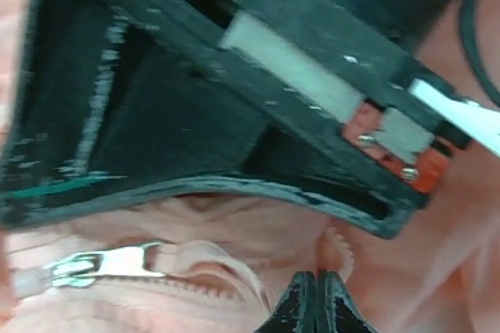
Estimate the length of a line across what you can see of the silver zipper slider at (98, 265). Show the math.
Real size ~ 2.7 cm
Edge pixels: (50, 272), (147, 260)
Size in the image = sqrt((147 - 50)**2 + (272 - 260)**2) = 98 px
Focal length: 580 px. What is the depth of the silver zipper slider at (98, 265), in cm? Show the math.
Depth = focal length * real size / size in the image = 580 * 2.7 / 98 = 16.0 cm
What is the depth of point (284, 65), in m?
0.104
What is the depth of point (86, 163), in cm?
14.4
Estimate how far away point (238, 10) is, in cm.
10.4
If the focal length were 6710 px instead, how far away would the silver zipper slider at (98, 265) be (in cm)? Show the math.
Depth = focal length * real size / size in the image = 6710 * 2.7 / 98 = 184.9 cm
